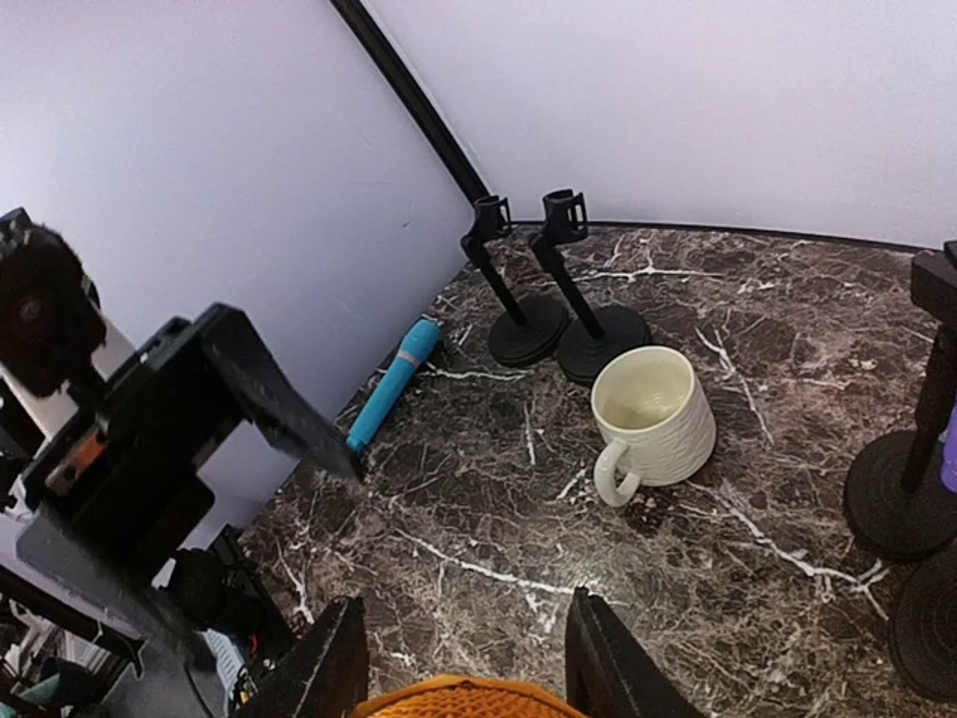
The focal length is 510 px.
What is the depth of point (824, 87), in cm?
37.9
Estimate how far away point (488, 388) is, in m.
0.64
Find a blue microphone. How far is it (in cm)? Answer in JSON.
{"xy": [416, 347], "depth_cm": 72.2}
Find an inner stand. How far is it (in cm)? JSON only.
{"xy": [603, 332], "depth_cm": 55.7}
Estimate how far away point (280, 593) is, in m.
0.58
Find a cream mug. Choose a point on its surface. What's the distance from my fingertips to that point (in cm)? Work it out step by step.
Where the fingertips would meet: pixel (466, 620), depth ≈ 9.4 cm
Cream mug: pixel (649, 404), depth ≈ 44.1 cm
Forward = object depth − fingertip depth = 44.1 − 9.4 = 34.7 cm
Right of the fingertips ≈ 16.6 cm
Down from the fingertips ≈ -1.2 cm
Straight-line distance = √(forward² + right² + down²) = √(34.7² + 16.6² + (-1.2)²) = 38.5 cm
